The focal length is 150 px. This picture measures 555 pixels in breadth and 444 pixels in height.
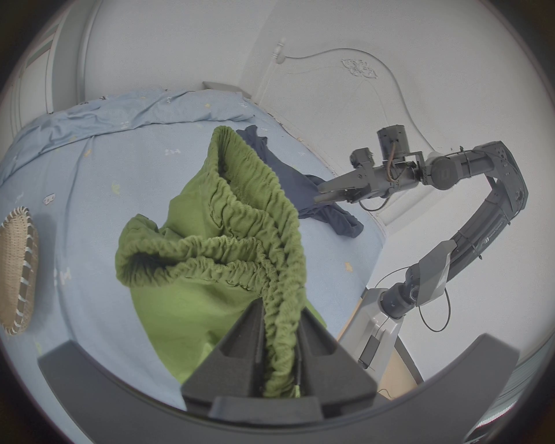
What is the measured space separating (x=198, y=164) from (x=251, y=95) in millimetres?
1298

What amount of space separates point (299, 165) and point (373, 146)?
39.0 centimetres

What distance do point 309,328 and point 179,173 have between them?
443mm

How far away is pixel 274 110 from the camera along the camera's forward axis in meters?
0.965

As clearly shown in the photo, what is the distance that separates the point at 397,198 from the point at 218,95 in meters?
1.082

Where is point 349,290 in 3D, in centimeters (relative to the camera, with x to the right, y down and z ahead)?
(20.4, 19.2, 37.4)

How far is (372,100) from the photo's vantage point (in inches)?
20.64

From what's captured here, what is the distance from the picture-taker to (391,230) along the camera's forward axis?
2.163 feet

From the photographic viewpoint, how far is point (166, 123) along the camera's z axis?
44.8 cm

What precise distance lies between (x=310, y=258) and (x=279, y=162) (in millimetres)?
353

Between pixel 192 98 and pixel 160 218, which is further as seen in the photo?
pixel 192 98

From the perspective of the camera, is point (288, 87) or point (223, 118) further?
point (288, 87)

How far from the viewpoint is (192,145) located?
43.5 cm

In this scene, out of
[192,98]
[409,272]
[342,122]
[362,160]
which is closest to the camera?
[362,160]

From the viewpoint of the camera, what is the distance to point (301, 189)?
1.546 ft

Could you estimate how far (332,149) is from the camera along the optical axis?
0.775m

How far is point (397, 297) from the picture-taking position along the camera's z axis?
29.1 centimetres

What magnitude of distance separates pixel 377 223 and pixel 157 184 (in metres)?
0.891

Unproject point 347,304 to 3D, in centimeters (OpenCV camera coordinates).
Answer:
(18.4, 21.6, 34.3)

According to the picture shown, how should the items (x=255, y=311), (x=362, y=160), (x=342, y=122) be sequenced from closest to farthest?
(x=255, y=311)
(x=362, y=160)
(x=342, y=122)

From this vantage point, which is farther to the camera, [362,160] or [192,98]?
[192,98]

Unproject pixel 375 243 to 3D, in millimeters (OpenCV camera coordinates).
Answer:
(427, 90, 574)

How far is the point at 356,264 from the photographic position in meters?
0.445
